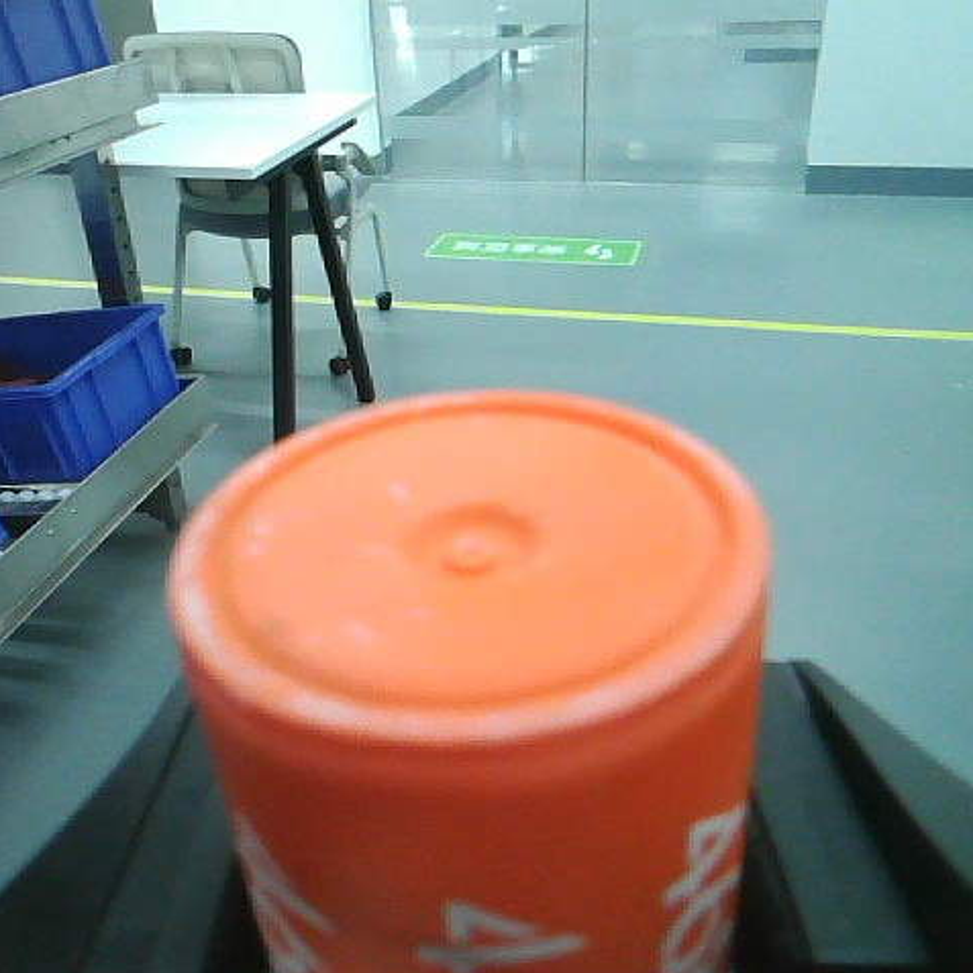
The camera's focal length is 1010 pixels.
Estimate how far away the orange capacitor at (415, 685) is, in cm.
7.5
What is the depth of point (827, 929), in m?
0.08
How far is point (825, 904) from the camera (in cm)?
7.8
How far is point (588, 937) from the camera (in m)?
0.07
